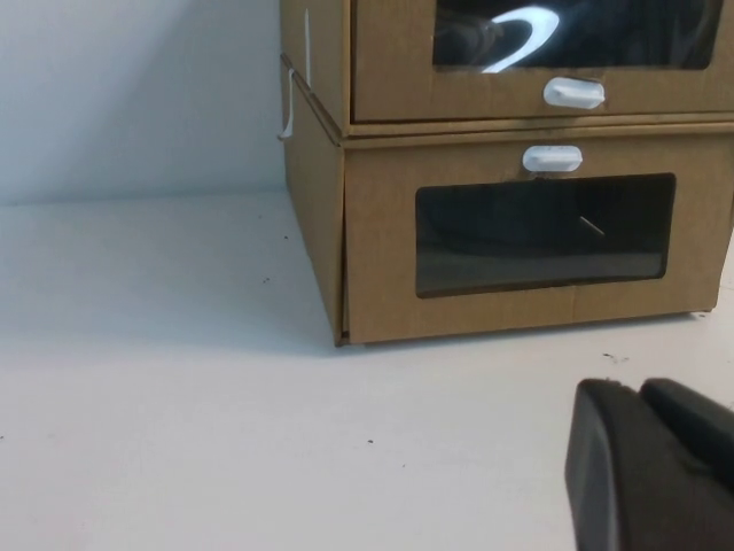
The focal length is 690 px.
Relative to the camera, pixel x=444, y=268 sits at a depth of 46.2 centimetres.
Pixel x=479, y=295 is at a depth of 47.3 centimetres.
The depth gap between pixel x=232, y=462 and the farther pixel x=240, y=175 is 37.7 centimetres.
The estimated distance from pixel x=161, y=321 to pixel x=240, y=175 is 28.9 centimetres.
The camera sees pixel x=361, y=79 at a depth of 39.7 centimetres.
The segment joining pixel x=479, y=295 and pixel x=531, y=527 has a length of 17.6 centimetres.
